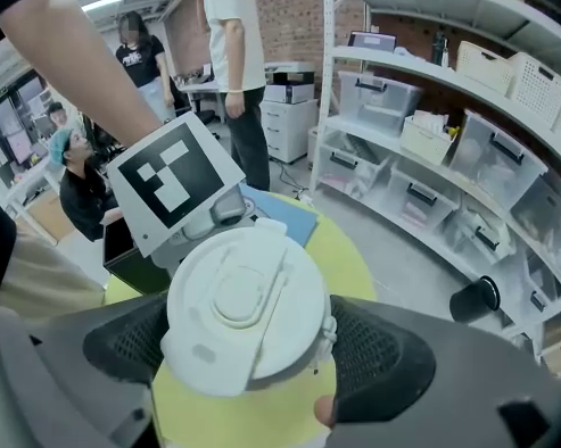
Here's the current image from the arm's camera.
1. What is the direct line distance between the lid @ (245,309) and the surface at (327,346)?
1.7 inches or so.
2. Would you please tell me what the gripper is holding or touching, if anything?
The gripper is holding a round white object that looks like a container with a lid.
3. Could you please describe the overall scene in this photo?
This is an indoor workspace with a gripper in the foreground above a round yellow surface, holding a white round item with a lid-like top. Several people are on the left, and shelves with clear storage bins and baskets stand on the right. There is a brick wall in the background.
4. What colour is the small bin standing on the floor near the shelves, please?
Black.
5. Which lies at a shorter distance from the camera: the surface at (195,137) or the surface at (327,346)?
The surface at (327,346) sits closer.
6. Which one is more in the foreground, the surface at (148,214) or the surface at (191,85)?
Should be the surface at (148,214).
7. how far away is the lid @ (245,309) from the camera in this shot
2.6 inches or so.
